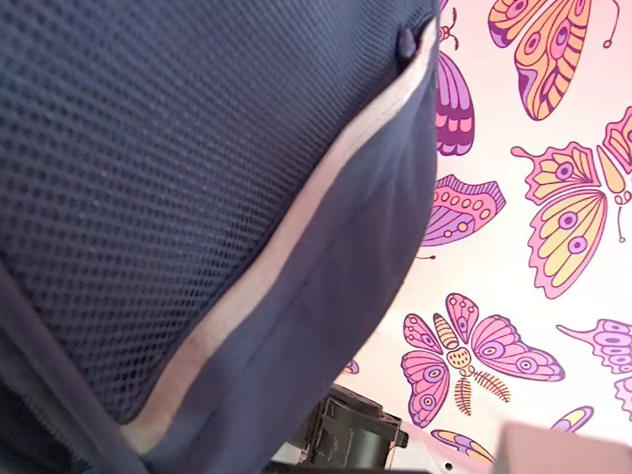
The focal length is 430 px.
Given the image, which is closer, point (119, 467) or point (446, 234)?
point (119, 467)

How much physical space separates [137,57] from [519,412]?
0.785m

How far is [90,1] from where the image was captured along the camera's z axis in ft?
0.180

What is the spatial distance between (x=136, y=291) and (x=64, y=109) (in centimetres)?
3.7

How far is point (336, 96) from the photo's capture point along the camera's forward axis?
0.443 feet

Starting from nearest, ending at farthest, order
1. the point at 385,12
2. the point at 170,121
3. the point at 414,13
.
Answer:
the point at 170,121 → the point at 385,12 → the point at 414,13

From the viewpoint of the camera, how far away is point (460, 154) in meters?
0.722

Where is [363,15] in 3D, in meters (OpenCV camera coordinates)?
(0.012, -0.064, 0.146)

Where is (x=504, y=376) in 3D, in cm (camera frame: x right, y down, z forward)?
(26.1, 19.3, 73.4)

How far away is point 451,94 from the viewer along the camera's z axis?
2.359ft

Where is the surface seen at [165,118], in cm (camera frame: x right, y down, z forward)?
(-2.6, -1.9, 7.2)

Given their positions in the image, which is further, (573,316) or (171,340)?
(573,316)

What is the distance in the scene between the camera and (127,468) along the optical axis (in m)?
0.081

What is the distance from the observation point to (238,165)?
0.321 feet

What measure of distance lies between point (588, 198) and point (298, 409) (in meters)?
0.658

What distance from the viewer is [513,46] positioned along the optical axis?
0.696 metres

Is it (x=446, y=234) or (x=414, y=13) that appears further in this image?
(x=446, y=234)

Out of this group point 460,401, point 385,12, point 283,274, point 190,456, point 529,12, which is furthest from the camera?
point 460,401

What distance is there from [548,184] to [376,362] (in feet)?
1.126

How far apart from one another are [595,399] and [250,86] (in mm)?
756

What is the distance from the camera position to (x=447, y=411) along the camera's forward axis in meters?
0.761

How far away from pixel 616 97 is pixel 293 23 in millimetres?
682

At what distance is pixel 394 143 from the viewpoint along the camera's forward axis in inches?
6.60
